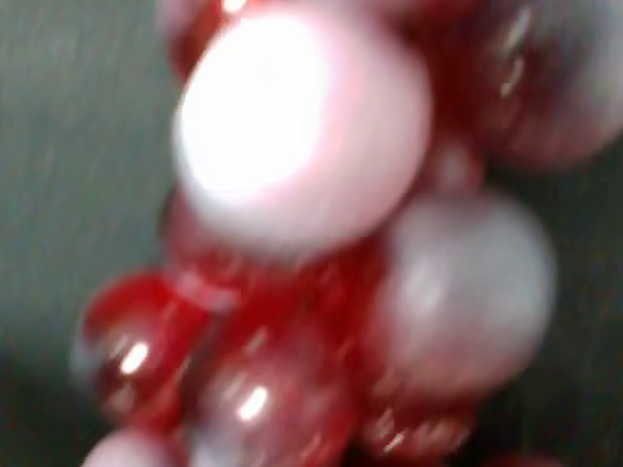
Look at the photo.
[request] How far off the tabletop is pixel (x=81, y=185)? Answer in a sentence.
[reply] It's 0.000 m up.
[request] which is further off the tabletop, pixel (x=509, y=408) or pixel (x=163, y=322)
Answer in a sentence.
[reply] Pixel (x=163, y=322) is higher.
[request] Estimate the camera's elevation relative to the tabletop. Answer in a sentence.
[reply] The camera is at 0.118 m.
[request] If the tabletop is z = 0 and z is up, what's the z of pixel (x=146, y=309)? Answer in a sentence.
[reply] It's 0.028 m up.
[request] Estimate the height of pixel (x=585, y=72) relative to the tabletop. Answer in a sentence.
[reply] It's 0.030 m up.
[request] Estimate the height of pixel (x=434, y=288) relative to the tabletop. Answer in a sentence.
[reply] Its height is 0.041 m.
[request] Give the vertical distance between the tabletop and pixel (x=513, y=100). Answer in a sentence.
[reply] It's 0.028 m up.
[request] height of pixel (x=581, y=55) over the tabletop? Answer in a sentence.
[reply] It's 0.030 m up.
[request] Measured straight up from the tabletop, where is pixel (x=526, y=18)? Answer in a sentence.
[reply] Its height is 0.028 m.
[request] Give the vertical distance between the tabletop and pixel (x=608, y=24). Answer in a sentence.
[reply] It's 0.030 m up.
